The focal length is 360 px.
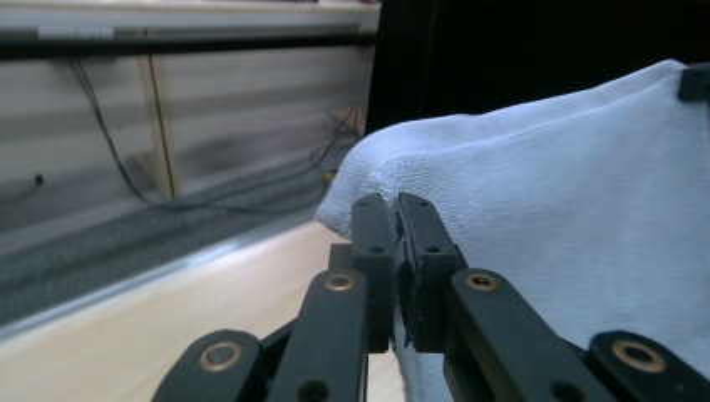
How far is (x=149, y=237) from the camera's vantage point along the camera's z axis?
4.459 ft

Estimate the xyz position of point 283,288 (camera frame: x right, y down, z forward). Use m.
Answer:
(-0.087, 0.106, 0.440)

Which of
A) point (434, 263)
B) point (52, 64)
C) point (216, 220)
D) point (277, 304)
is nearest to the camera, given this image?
point (434, 263)

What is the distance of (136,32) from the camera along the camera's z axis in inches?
43.78

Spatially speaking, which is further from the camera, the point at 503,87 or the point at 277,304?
the point at 503,87

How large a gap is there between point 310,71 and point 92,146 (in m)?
0.947

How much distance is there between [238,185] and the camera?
1702 mm

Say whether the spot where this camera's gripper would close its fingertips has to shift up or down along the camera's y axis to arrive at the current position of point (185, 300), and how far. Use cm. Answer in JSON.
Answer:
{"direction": "down", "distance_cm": 10.4}

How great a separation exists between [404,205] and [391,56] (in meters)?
1.448

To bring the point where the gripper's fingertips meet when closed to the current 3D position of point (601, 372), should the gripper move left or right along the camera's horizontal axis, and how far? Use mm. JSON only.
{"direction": "right", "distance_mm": 27}

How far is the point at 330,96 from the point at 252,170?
561 mm

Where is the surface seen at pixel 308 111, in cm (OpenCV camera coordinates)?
(-23.7, -46.0, 186.0)

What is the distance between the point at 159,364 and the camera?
346 mm

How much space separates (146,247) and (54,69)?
0.624 meters

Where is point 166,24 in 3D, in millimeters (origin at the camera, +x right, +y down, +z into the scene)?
(-606, -569, 1158)

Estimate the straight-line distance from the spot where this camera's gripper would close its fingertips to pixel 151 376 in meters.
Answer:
0.337

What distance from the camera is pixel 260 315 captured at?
40.6 cm

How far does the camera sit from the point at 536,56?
1.233 meters

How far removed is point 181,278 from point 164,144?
115.4cm

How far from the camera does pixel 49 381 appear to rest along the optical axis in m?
0.320

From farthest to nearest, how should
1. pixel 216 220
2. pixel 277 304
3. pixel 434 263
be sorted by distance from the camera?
pixel 216 220
pixel 277 304
pixel 434 263

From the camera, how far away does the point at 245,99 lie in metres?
1.558

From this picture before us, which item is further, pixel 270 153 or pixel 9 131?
pixel 270 153

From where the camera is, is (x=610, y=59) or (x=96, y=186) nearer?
(x=610, y=59)

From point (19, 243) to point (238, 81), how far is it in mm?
967

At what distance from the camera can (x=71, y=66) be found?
106.3 cm

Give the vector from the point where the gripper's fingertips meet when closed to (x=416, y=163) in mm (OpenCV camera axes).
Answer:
(12, -21, 17)
